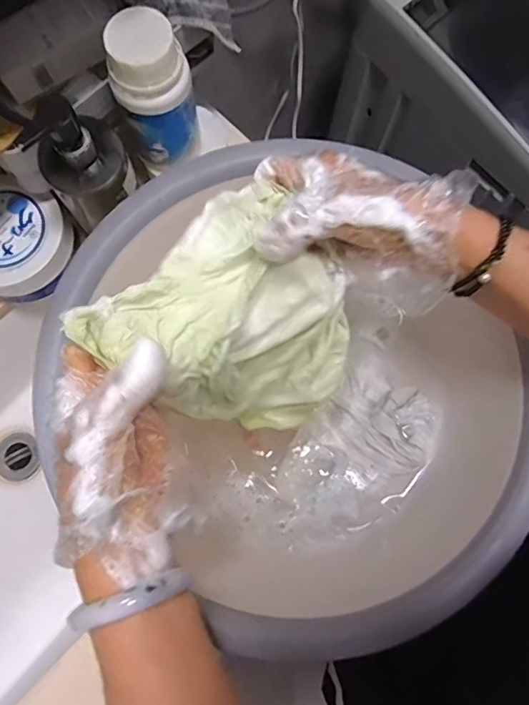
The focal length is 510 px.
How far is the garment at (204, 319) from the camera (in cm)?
38.3
